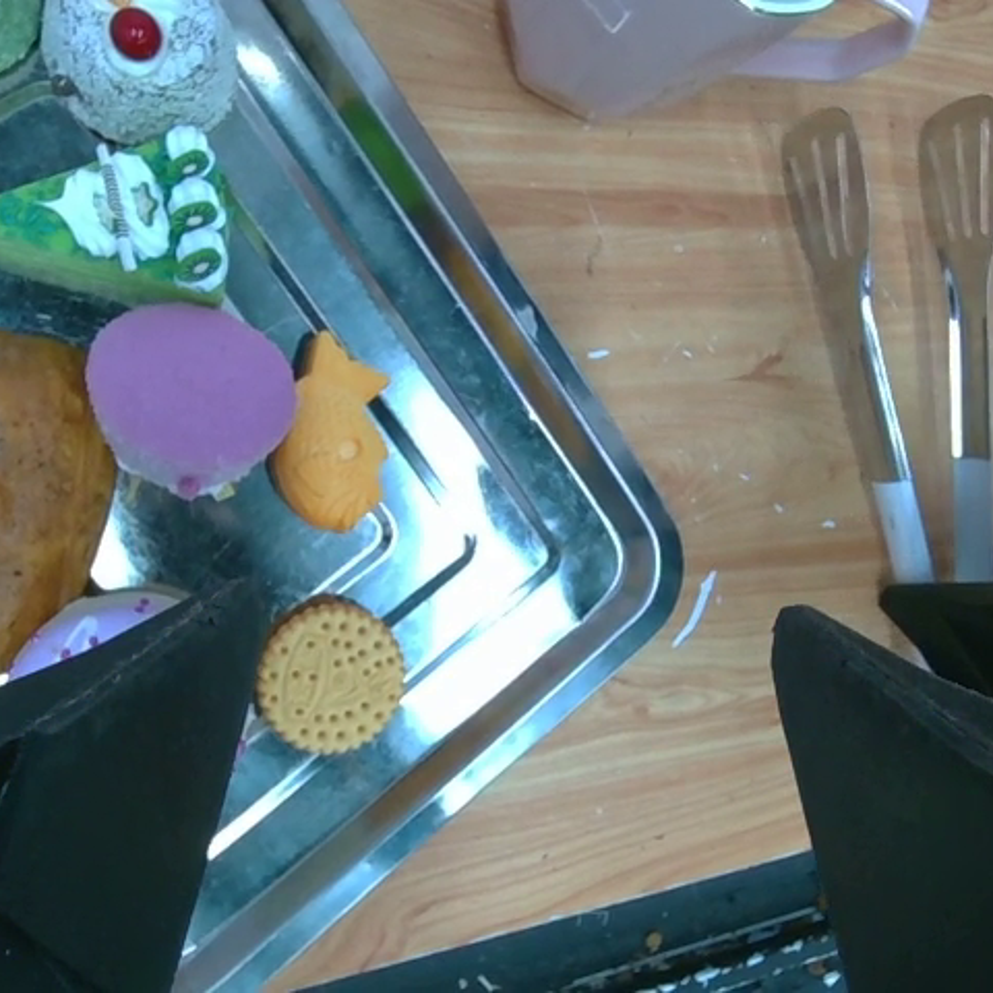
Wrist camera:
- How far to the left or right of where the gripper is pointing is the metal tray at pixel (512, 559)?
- Left: 0.4cm.
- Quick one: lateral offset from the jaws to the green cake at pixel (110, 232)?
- Left: 11.1cm.
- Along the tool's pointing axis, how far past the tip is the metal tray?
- 11.1cm.
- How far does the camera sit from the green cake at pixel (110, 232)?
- 23.8cm.
